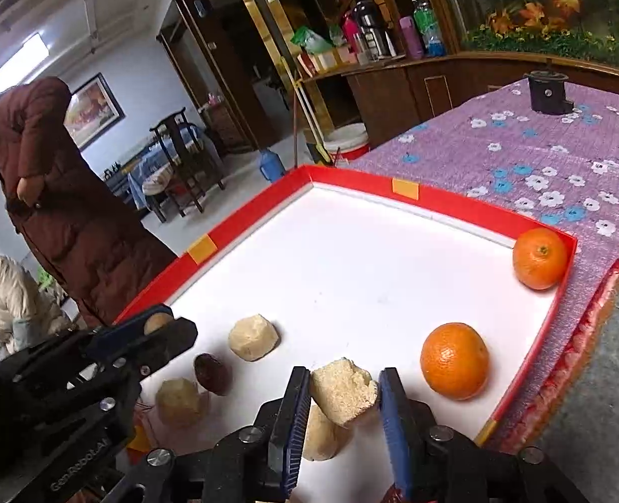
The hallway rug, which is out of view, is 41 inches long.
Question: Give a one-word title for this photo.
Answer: Sorting

Question: i need the depth for the point at column 176, row 194
Answer in mm. Digits only.
Answer: 3126

Question: Is the point at column 413, row 293 or the point at column 106, row 370 the nearer one?
Answer: point at column 106, row 370

Question: Which object lies further away from the lens, the point at column 504, row 445 or the point at column 144, row 147?
Answer: point at column 144, row 147

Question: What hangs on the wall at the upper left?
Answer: A framed picture

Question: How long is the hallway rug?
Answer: 41 inches

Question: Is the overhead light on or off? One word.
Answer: On

